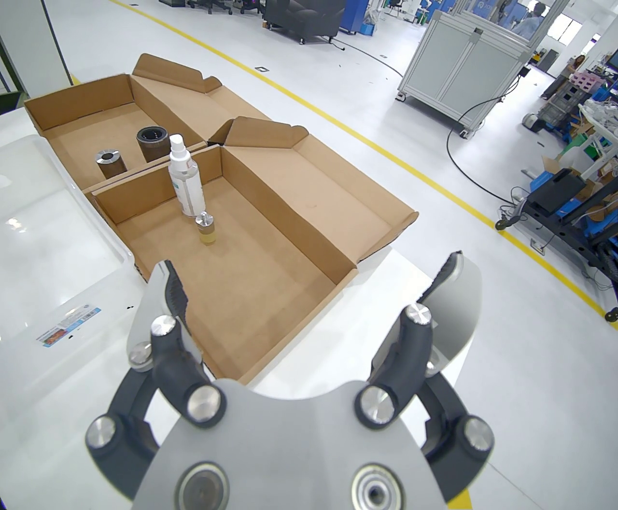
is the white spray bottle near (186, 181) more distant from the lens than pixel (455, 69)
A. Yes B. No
B.
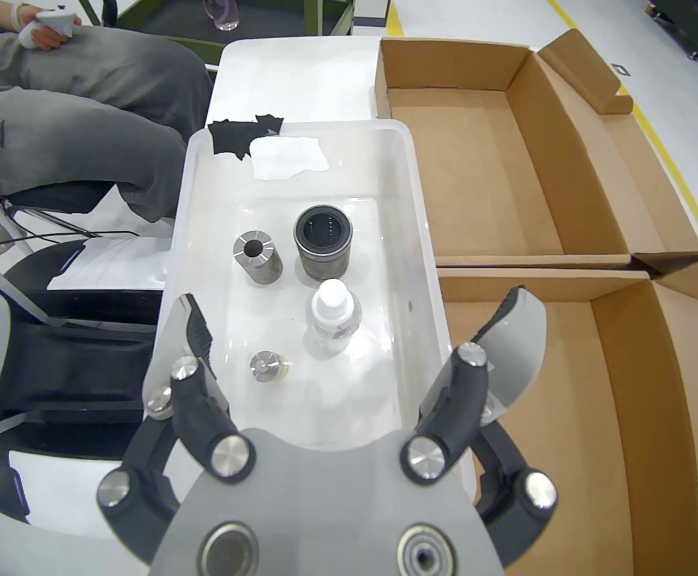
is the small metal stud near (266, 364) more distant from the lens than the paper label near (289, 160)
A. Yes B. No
B.
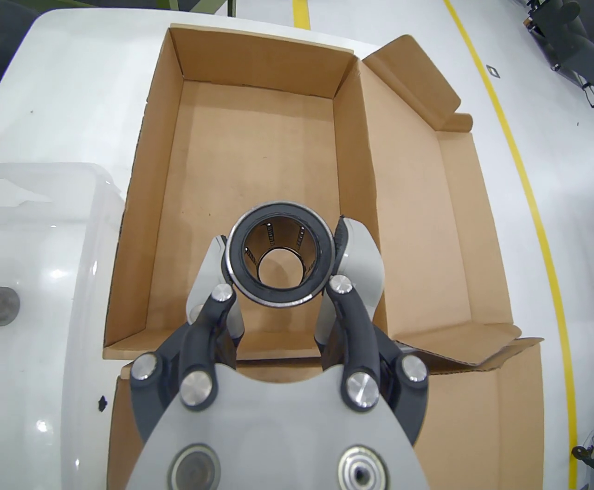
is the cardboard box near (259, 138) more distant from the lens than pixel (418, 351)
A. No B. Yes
B.
